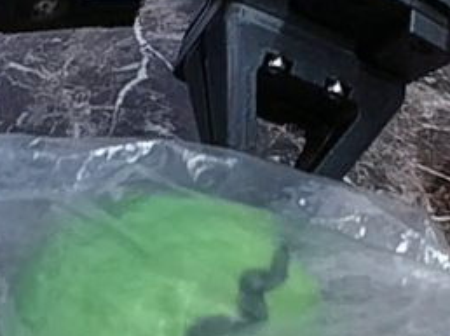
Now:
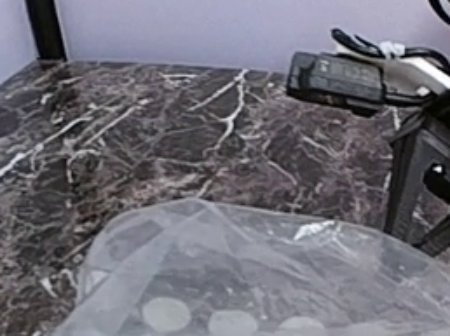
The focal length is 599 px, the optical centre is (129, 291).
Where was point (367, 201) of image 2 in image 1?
[90, 123]
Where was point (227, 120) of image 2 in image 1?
out of view
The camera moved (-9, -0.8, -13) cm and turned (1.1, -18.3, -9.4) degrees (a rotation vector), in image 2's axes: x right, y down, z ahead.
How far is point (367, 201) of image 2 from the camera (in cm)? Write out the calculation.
Same point in image 1: (90, 123)
Lens distortion: too large to triangulate
Depth by eye ≈ 42.8 cm
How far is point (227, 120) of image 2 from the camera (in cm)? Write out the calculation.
Same point in image 1: out of view, so can't triangulate
Depth by eye ≈ 55.2 cm
